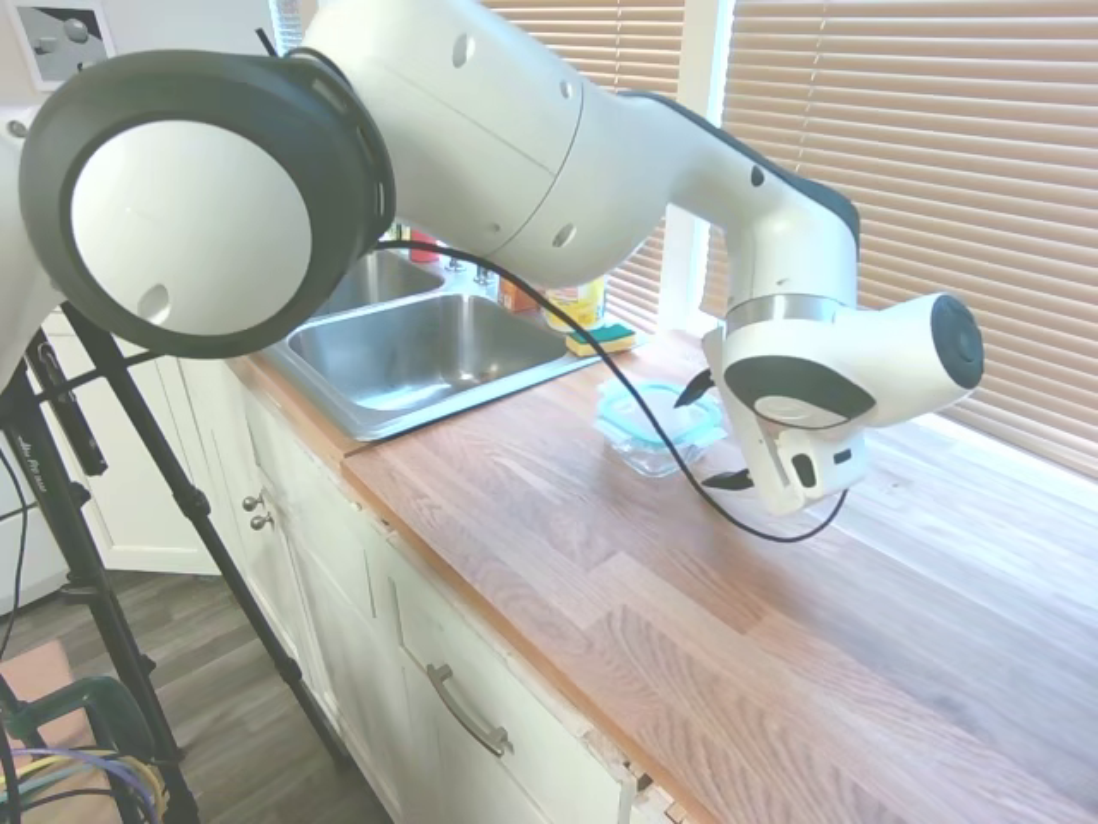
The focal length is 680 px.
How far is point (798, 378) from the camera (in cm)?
45.5
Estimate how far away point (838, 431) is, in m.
0.551
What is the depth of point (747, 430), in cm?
65.9
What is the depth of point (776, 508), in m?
0.646
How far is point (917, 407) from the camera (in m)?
0.482
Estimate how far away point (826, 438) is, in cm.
56.5
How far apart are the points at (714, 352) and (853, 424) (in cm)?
17.4
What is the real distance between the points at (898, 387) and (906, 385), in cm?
0.5
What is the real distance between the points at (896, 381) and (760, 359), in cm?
9.4
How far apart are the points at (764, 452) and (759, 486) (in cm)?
3.9
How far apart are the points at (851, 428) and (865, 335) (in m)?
0.114
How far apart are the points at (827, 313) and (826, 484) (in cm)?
18.1
